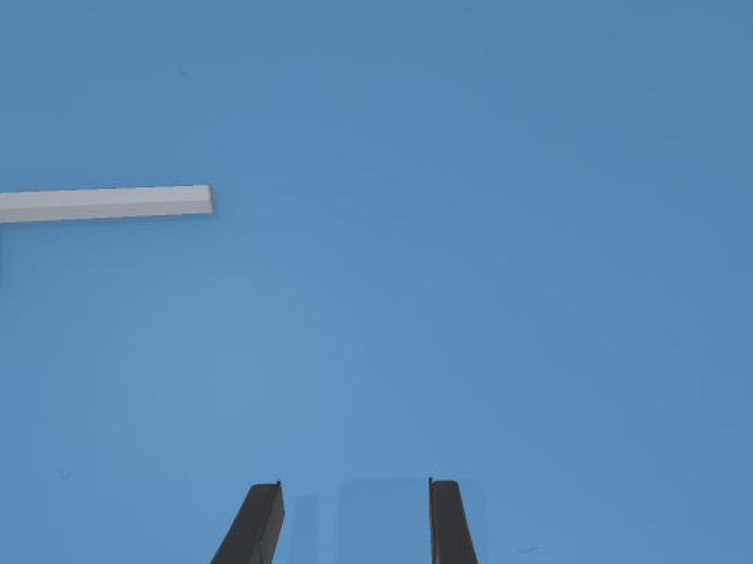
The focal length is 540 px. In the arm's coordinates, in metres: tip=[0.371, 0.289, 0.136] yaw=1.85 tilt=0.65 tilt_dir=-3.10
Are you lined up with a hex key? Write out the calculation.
Hex key: at (50, 208)
Going straight down, the gripper lands at: (342, 480)
Gap right in the picture ~ -0.076 m
Gap up in the picture ~ 0.070 m
Picture right, in the arm's axes = (cos(yaw), sin(yaw)) = (cos(1.85), sin(1.85)) = (-0.276, 0.961)
Picture up, in the arm's axes = (-sin(yaw), cos(yaw)) = (-0.961, -0.276)
Move = gap right * picture right + gap up * picture up = -0.076 * (-0.276, 0.961) + 0.070 * (-0.961, -0.276) = (-0.046, -0.092) m
Target = tip + move = (0.371, 0.289) + (-0.046, -0.092) = (0.325, 0.197) m
Distance to move = sqrt((-0.046)**2 + (-0.092)**2) = 0.103 m
Lined up (within 0.02 m)? 0.103 >= 0.02, so no
